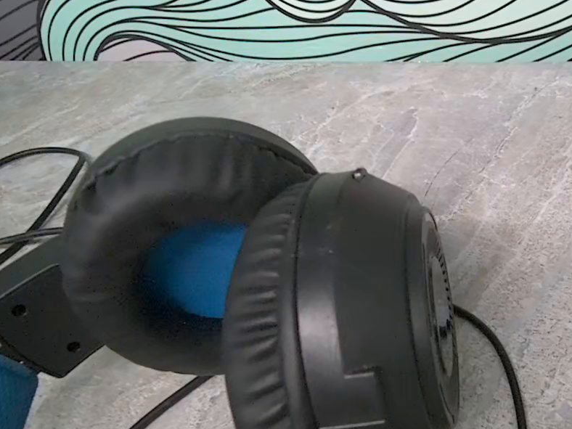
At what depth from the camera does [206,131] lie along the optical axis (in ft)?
0.62

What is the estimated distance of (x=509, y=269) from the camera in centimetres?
23.2

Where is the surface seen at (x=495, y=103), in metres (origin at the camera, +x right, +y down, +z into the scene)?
(0.152, -0.078, 0.346)

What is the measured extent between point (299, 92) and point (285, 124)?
4.3 centimetres

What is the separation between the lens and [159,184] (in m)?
0.18

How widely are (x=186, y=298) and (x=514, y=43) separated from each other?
13.37 inches

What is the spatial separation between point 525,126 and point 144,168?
250mm

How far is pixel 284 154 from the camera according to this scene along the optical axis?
0.19 meters

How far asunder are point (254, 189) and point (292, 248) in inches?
1.82

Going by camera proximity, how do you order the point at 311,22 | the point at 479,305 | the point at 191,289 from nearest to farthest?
the point at 191,289 < the point at 479,305 < the point at 311,22

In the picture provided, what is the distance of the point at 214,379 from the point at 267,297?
0.12m

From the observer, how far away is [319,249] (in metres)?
0.14

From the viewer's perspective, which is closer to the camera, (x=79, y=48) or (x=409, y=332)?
(x=409, y=332)

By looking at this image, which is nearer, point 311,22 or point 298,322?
point 298,322

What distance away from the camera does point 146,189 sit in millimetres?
178

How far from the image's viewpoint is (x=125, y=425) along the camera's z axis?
9.09 inches

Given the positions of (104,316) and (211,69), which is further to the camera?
(211,69)

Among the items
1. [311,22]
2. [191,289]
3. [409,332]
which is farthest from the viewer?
[311,22]

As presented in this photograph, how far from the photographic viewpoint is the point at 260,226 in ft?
0.50

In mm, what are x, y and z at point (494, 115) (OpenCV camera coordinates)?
(148, -68, 336)

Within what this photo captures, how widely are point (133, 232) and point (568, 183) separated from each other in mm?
230

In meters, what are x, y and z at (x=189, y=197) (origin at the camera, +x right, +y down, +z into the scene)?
(-0.028, -0.004, 0.177)

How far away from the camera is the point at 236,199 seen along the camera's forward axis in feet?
0.59
